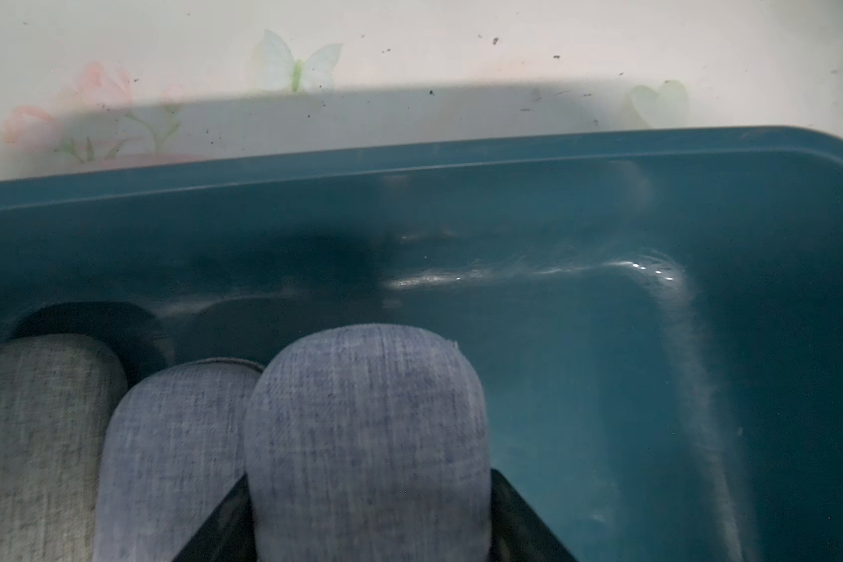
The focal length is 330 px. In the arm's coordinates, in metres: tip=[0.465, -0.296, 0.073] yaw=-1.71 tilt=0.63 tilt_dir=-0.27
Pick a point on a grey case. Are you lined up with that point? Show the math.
Grey case: at (8, 440)
Going straight down, the gripper lands at: (372, 471)
Offset right in the image ~ -0.118 m
Offset up in the image ~ 0.005 m
Image right, in the arm's axes = (cos(yaw), sin(yaw)) = (cos(-1.71), sin(-1.71)) = (-0.139, -0.990)
Image up, in the arm's axes = (-sin(yaw), cos(yaw)) = (0.990, -0.139)
Move = offset right * image right + offset up * image up = -0.118 * (-0.139, -0.990) + 0.005 * (0.990, -0.139) = (0.021, 0.116) m
Goal = tip + move = (0.465, -0.296) + (0.021, 0.116) = (0.486, -0.180) m
Distance to move = sqrt(0.021**2 + 0.116**2) = 0.118 m
Lined up (within 0.02 m)? 0.118 >= 0.02, so no
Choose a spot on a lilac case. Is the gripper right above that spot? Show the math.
Lilac case: at (174, 456)
Going straight down, the gripper lands at: (372, 471)
Offset right in the image ~ -0.061 m
Offset up in the image ~ 0.002 m
Image right, in the arm's axes = (cos(yaw), sin(yaw)) = (cos(-1.71), sin(-1.71)) = (-0.139, -0.990)
Image up, in the arm's axes = (-sin(yaw), cos(yaw)) = (0.990, -0.139)
Move = offset right * image right + offset up * image up = -0.061 * (-0.139, -0.990) + 0.002 * (0.990, -0.139) = (0.010, 0.060) m
Goal = tip + move = (0.465, -0.296) + (0.010, 0.060) = (0.475, -0.236) m
Distance to move = sqrt(0.010**2 + 0.060**2) = 0.061 m
Lined up (within 0.02 m)? 0.061 >= 0.02, so no
